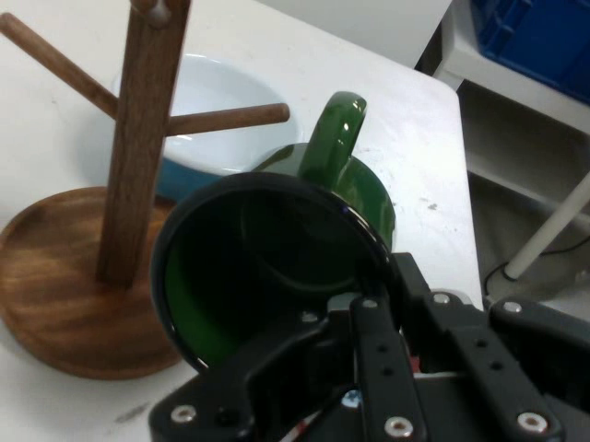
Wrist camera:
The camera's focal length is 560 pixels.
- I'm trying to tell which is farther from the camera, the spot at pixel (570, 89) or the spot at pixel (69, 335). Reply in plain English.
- My answer is the spot at pixel (570, 89).
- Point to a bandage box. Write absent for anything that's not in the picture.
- absent
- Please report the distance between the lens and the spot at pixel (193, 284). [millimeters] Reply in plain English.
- That's 222 mm.
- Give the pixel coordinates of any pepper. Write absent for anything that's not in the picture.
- absent
